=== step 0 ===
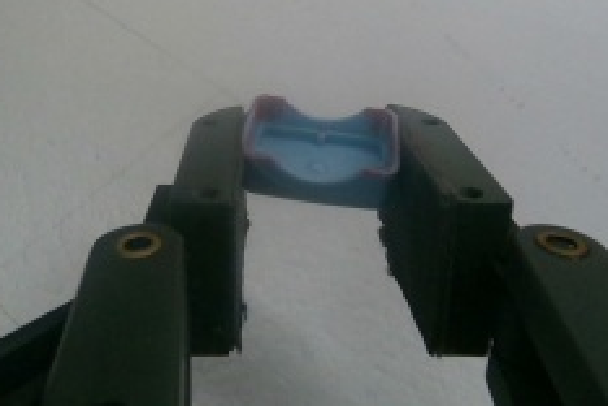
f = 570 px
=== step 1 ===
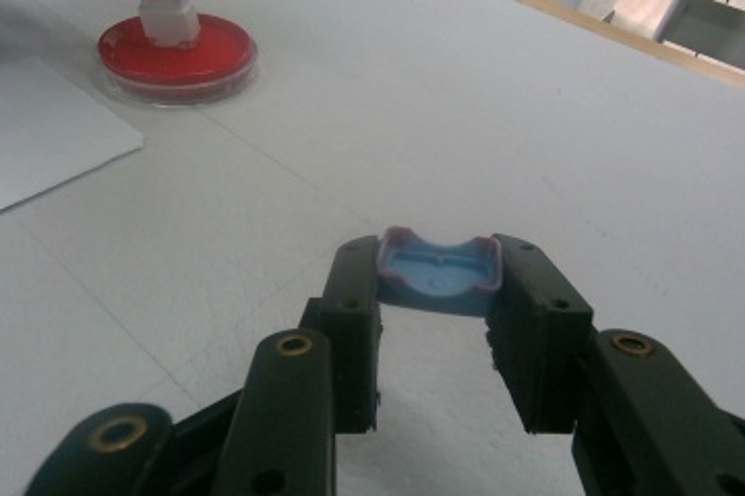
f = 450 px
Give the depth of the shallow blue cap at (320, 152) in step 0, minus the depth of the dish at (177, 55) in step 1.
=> -14.8 cm
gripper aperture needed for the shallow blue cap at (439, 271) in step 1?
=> 1.3 cm
